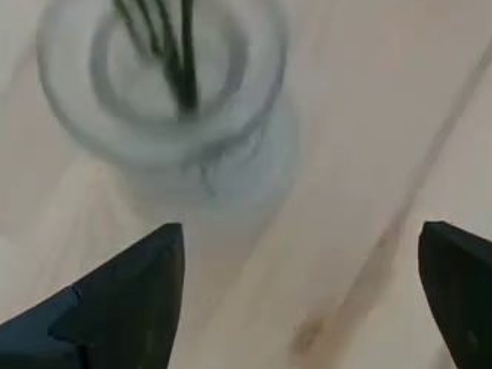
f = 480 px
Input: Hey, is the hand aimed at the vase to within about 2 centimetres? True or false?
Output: false
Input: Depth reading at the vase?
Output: about 18.6 centimetres
